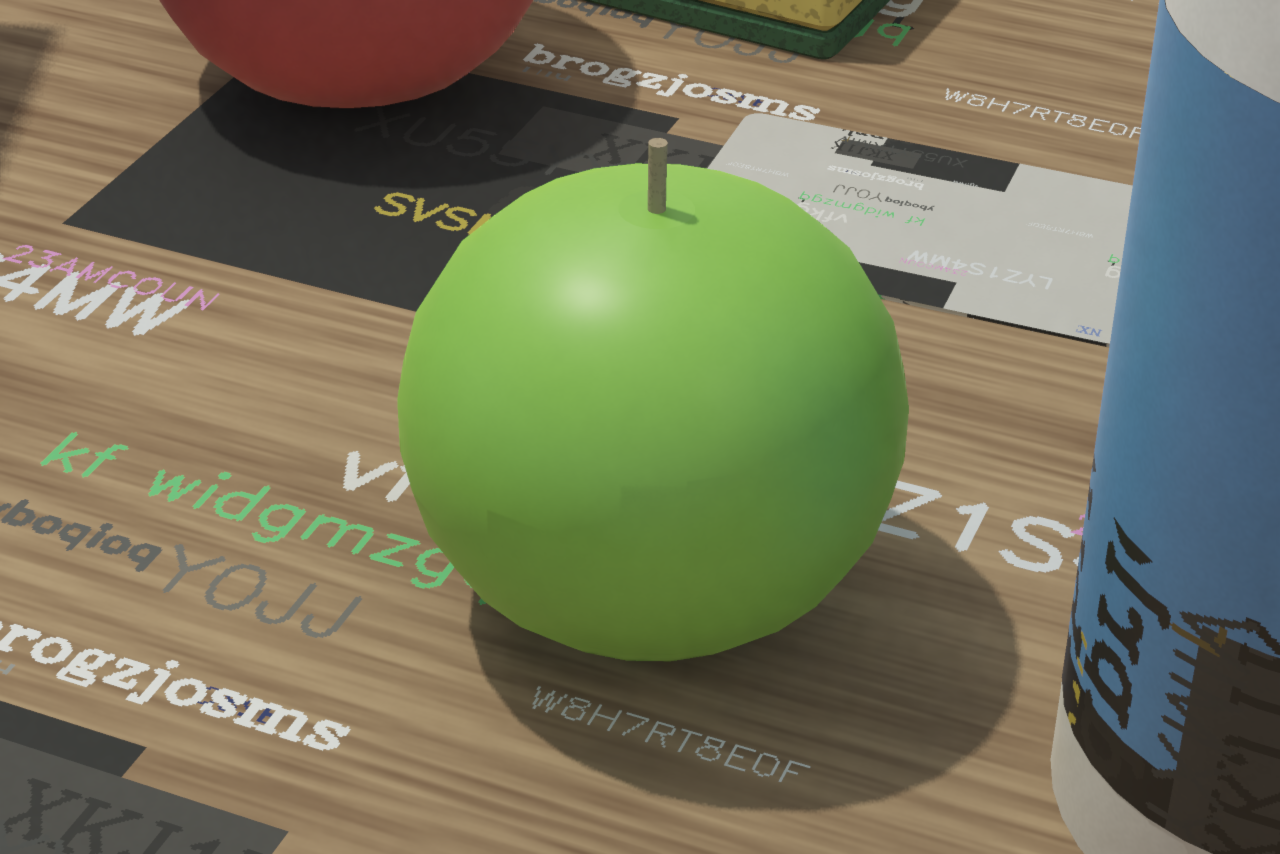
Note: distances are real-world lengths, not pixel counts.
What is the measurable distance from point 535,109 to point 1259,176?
0.251 metres

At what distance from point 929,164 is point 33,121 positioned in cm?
17.3

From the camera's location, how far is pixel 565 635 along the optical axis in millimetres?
349

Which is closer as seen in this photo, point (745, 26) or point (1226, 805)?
point (1226, 805)

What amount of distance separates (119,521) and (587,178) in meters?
0.097

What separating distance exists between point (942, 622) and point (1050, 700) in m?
0.022

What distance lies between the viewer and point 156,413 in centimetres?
41.7

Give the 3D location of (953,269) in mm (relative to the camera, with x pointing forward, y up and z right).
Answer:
(454, 28, 56)

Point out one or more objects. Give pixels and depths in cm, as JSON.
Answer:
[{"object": "card", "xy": [951, 223], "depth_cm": 46.7}]

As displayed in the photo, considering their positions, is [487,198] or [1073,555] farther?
[487,198]

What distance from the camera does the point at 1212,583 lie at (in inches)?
11.73

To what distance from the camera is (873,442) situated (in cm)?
34.3

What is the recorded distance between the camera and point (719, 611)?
13.42 inches

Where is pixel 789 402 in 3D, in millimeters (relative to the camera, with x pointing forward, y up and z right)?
(331, 3, 19)

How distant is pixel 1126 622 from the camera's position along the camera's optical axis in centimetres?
31.4

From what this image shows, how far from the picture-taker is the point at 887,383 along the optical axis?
0.346 m

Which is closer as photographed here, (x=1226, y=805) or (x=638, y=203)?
(x=1226, y=805)

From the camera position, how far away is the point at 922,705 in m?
0.362
